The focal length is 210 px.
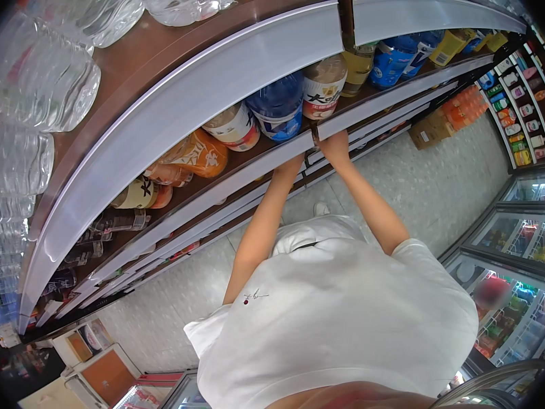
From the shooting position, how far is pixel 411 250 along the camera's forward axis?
0.988ft

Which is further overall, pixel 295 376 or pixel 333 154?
pixel 333 154

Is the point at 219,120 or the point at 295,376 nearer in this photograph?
the point at 295,376

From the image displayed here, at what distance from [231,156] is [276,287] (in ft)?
0.75

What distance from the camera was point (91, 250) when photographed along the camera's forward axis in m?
0.34

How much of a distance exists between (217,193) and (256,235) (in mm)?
116

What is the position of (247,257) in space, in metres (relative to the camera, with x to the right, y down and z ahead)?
(-0.049, 0.104, 0.403)

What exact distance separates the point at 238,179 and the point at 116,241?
0.33 m

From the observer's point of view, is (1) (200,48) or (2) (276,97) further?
(2) (276,97)

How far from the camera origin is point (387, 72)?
267mm

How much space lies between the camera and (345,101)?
322mm

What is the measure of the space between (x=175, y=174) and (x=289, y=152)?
0.655 ft

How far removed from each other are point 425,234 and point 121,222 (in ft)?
5.59

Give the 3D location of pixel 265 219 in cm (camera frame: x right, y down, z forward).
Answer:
(-1.4, 3.1, 43.2)

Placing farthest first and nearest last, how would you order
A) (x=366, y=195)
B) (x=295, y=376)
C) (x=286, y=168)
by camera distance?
1. (x=286, y=168)
2. (x=366, y=195)
3. (x=295, y=376)

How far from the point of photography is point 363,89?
0.32 metres

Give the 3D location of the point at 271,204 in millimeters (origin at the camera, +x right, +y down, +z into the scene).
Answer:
(-1, -1, 441)

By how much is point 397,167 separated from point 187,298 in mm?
1862

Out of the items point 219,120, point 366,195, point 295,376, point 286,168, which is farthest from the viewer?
point 286,168

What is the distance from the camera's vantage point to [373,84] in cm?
31.5

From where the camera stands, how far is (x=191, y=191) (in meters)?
0.38

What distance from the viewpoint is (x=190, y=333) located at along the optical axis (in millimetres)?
255

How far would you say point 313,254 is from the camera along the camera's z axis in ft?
1.21
